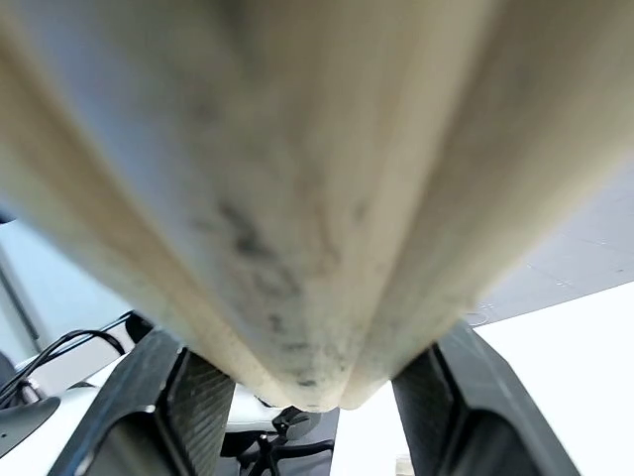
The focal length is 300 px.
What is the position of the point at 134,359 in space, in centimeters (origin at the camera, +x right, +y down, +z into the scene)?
(-3.8, 2.2, 6.4)

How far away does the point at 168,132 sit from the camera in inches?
1.48

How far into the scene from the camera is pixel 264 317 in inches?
2.39

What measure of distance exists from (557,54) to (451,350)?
5.1 cm

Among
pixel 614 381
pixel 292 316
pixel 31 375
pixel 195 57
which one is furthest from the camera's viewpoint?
pixel 614 381

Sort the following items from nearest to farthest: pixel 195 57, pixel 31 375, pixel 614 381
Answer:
1. pixel 195 57
2. pixel 31 375
3. pixel 614 381

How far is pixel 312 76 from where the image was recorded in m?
0.033

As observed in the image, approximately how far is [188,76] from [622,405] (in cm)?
55.0

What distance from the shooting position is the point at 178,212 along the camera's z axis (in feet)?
0.148

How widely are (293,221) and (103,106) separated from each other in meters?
0.028

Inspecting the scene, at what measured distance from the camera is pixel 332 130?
36 millimetres

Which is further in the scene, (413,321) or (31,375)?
(31,375)

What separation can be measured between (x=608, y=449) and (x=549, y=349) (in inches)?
7.99

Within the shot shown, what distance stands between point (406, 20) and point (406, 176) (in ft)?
0.057

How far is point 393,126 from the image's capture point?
1.49 inches

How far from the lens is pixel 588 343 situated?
0.478m

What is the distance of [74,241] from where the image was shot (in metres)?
0.048

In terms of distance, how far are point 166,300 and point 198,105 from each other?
3.7 centimetres

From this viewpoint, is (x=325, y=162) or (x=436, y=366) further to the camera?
(x=436, y=366)

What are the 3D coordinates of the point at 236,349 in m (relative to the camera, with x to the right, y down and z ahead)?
(-0.017, 0.021, 0.067)

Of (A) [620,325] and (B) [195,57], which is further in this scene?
(A) [620,325]

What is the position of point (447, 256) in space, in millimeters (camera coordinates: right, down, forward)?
(22, 0, 50)

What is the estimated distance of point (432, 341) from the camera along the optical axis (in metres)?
0.066
